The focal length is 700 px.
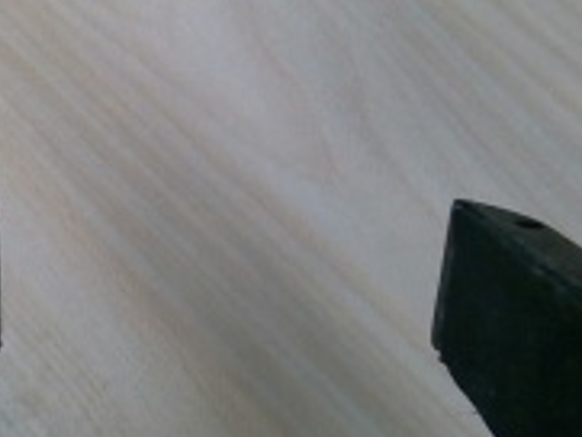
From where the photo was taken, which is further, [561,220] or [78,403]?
[561,220]

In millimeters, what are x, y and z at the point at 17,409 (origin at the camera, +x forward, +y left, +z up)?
(159, 65, -46)

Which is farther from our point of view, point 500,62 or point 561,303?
point 500,62

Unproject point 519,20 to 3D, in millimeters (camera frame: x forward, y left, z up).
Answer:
(189, -56, 50)

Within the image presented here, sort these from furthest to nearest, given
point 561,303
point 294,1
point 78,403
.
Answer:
point 294,1
point 78,403
point 561,303

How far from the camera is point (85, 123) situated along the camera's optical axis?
16.9 cm

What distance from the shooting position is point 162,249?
0.168m

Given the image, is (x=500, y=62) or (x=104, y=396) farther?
(x=500, y=62)

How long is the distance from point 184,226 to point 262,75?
0.043 metres

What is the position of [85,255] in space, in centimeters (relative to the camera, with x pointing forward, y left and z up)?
(16.5, 5.0, -0.9)

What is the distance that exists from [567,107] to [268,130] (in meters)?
0.074

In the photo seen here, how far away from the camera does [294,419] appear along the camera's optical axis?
168 millimetres

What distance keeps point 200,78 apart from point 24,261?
64 millimetres

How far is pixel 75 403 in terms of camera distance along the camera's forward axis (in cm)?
16.1

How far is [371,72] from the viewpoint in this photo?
18.2 centimetres

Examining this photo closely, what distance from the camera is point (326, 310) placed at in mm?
172

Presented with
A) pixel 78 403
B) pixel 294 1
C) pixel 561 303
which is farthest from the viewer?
pixel 294 1

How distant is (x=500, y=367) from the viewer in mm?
94

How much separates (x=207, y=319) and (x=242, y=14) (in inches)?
3.07

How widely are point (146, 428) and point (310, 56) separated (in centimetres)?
10.0

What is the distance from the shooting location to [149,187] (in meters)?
0.170

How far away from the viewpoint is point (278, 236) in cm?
17.3
